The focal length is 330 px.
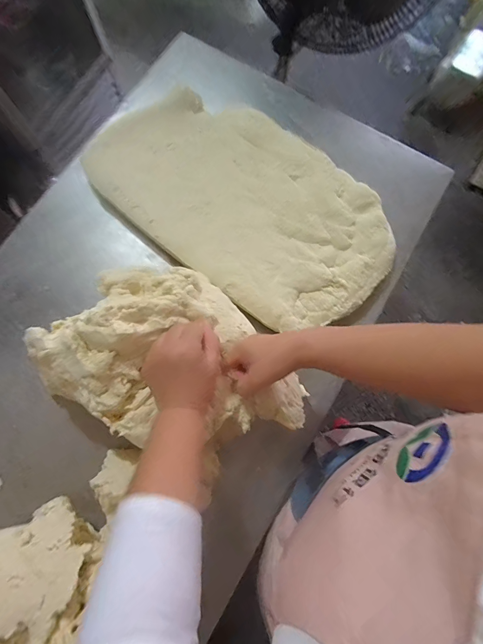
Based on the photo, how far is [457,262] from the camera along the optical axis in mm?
1684

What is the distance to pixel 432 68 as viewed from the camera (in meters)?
1.880

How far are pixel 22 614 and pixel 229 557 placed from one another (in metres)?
0.247

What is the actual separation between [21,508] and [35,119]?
1.259m

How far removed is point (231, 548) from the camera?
47.4 cm

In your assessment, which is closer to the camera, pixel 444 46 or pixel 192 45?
pixel 192 45

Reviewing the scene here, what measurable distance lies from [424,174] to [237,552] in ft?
2.413

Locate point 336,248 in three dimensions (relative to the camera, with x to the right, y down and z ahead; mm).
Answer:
(166, -128, 578)

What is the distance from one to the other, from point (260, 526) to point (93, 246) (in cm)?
55.5

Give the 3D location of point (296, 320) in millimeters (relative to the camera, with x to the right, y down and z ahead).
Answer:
(91, -2, 547)

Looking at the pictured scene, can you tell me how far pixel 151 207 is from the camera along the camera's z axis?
0.585 meters

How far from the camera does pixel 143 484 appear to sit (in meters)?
0.329

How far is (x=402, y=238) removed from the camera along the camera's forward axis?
639mm

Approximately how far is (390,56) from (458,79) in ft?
1.819

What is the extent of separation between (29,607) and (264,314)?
0.464 m

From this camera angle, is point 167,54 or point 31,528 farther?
point 167,54

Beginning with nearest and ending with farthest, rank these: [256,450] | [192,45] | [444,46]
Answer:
1. [256,450]
2. [192,45]
3. [444,46]

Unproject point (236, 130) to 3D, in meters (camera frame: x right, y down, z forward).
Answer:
(-0.009, -0.354, 0.610)

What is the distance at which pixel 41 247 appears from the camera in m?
0.604

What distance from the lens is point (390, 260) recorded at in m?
0.589

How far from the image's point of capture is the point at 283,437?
0.552m

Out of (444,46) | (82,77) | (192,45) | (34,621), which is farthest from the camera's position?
(444,46)

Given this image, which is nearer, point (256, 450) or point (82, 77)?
point (256, 450)
